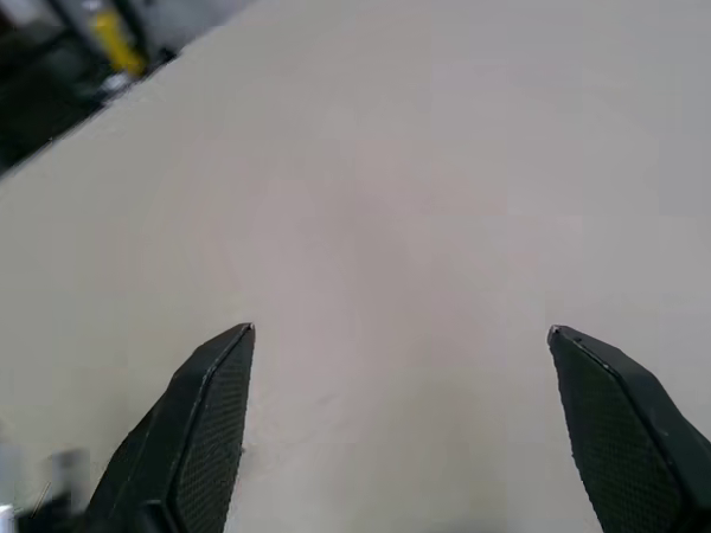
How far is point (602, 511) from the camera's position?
0.080 m

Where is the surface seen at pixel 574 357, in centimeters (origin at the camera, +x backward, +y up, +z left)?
(-9.4, -1.8, -4.4)

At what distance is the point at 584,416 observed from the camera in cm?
8.8

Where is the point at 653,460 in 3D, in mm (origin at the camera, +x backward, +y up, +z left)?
(-67, -28, -43)

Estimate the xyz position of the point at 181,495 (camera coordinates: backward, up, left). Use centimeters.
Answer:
(-6.3, -3.1, 2.4)

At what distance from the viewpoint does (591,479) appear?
85 millimetres

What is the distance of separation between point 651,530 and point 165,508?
68mm

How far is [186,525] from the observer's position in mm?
63

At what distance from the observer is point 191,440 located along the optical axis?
0.222ft

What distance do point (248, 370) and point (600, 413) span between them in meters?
0.068

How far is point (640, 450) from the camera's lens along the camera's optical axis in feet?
0.230

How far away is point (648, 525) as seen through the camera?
6.8cm

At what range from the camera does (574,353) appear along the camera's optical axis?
0.094 metres

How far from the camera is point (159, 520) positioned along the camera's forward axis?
5.9 centimetres

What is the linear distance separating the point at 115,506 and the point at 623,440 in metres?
0.076

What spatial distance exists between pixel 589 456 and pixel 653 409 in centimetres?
1.9
